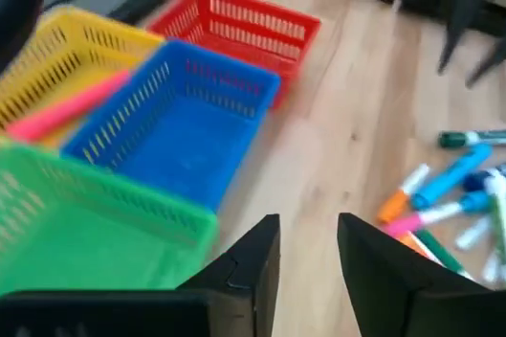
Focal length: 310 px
If only the left half of the picture were blacked out, would the blue basket at pixel x=169, y=133 be mostly blacked out too? yes
Someone sees this photo directly on a screen. Which half, right or left, should they look at to find the part of the blue basket at pixel x=169, y=133? left
